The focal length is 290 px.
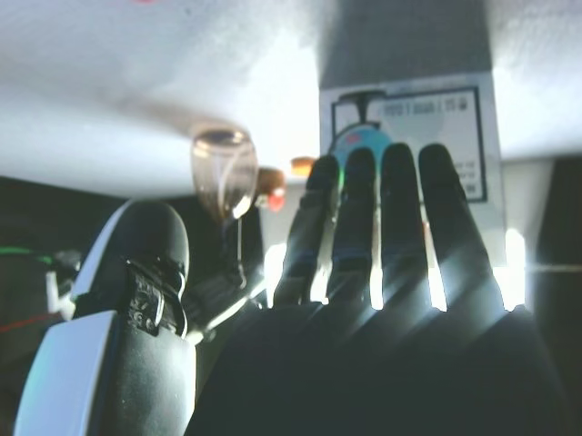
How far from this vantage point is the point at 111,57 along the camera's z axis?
221 millimetres

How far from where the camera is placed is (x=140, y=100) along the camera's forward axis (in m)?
0.276

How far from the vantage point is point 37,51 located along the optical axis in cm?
21.4

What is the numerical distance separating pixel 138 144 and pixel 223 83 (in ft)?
0.638

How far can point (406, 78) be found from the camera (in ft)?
0.772

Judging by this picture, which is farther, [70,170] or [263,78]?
[70,170]

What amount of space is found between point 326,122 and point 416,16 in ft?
0.316

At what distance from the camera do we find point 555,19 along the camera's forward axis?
17.6 cm

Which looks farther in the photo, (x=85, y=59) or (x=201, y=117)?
(x=201, y=117)

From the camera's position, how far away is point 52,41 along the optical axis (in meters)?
0.205

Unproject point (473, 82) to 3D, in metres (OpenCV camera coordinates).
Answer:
(0.128, -0.112, 0.227)

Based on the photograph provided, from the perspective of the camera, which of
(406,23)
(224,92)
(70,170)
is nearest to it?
(406,23)

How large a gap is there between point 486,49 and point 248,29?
0.537ft

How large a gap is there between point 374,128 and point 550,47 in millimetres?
130

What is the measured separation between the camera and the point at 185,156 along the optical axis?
417mm

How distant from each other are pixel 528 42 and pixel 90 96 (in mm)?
360

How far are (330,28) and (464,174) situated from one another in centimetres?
13.9

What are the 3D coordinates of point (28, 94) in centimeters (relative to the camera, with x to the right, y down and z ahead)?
(-26.2, -12.3, 26.9)

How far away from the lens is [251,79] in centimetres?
24.2

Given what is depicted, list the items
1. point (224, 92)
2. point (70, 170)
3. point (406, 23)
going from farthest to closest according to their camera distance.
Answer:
point (70, 170)
point (224, 92)
point (406, 23)

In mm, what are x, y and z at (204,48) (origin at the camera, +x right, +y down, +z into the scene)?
(-74, -127, 209)

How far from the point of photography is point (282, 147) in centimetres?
37.6
